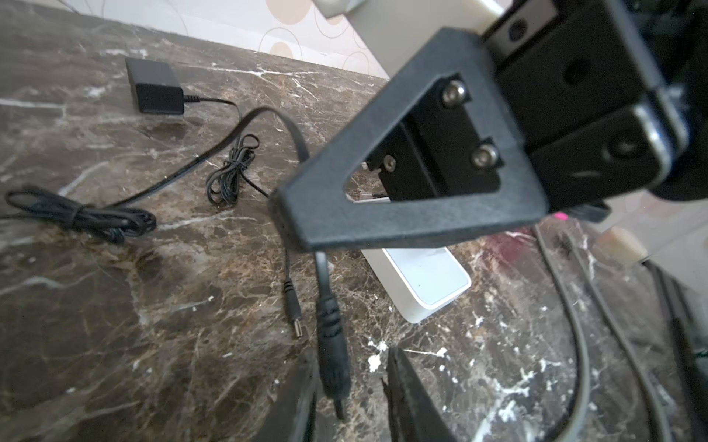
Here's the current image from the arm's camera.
Turn the image a quarter turn counterclockwise. Which of the ribbed black plug at column 293, row 314 or the black power adapter at column 156, row 88 would then be further right?
the ribbed black plug

If the black power adapter at column 156, row 88 were pushed straight toward the ribbed black plug at column 293, row 314, which way would it move from the camera's view, right or left?
right

A robot reported the ribbed black plug at column 293, row 314 as the less distant object compared with the black power adapter at column 156, row 88. Was that report accurate?
yes

Which side of the black power adapter at column 156, row 88, left or right as the camera sees it, would you poke so that it slides farther from the ribbed black plug at column 293, row 314?
right

